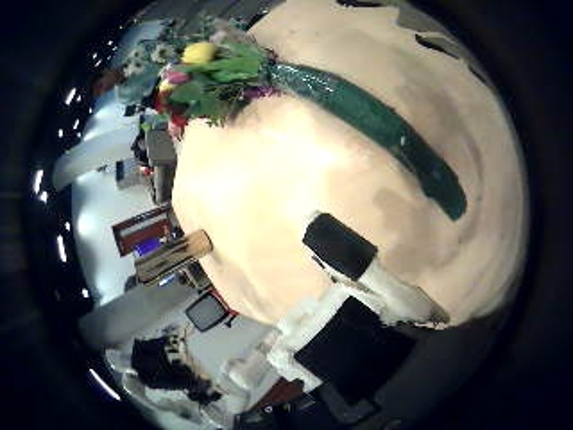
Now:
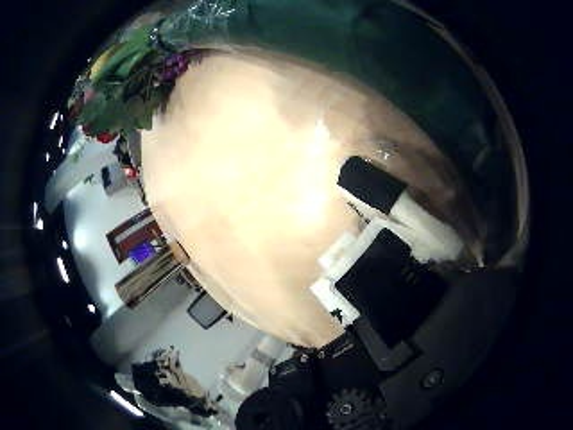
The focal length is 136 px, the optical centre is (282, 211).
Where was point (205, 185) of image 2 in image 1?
[269, 171]
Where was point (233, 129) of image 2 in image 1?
[302, 141]
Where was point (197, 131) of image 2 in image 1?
[272, 138]
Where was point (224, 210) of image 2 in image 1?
[282, 187]
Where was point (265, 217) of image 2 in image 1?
[313, 188]
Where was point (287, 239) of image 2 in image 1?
[324, 200]
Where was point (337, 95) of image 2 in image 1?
[353, 134]
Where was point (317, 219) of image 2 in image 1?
[342, 186]
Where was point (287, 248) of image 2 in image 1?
[323, 207]
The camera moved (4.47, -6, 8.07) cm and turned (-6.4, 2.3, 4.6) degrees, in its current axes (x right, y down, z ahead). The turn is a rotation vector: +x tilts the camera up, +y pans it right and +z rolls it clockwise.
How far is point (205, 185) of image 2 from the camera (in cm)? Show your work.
Match in image 1: (269, 171)
Lens distortion: too large to triangulate
Depth by eye ~ 12.9 cm
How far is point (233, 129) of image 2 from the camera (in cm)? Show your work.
Match in image 1: (302, 141)
Lens distortion: too large to triangulate
Depth by eye ~ 8.1 cm
